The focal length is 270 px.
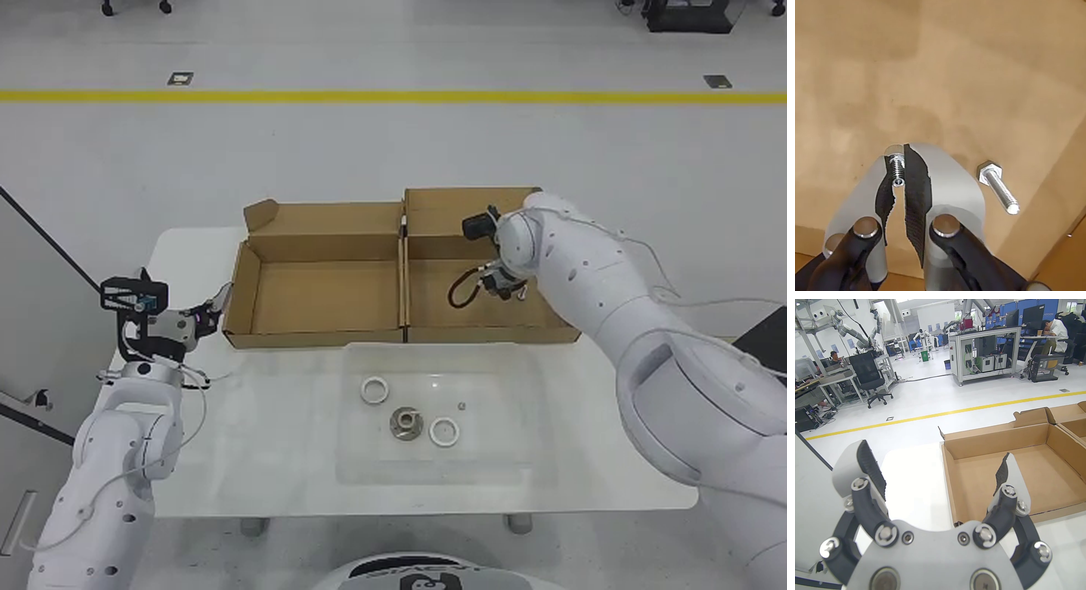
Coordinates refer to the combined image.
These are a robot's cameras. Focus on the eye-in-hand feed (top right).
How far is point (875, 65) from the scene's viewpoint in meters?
0.132

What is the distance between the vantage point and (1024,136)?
0.520 feet

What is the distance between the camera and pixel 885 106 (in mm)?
141

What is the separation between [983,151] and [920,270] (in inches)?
4.07

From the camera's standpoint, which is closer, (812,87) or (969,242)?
(969,242)

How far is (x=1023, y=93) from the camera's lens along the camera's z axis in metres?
0.148

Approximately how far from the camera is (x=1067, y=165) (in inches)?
6.71

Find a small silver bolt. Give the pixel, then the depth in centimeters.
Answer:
[897, 168], 12.4 centimeters

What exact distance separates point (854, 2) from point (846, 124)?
0.059 metres

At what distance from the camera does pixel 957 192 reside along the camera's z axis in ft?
0.326

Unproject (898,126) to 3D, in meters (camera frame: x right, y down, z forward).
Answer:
(-0.026, -0.010, 0.147)

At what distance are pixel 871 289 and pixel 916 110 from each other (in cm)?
9.1

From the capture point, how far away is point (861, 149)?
0.490ft

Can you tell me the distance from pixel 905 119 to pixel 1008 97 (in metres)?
0.058

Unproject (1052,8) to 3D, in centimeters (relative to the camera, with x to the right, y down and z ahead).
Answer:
(5.3, -6.6, 13.2)

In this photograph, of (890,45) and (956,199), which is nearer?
(956,199)

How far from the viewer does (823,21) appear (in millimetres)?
122

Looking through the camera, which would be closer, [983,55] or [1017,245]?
[983,55]
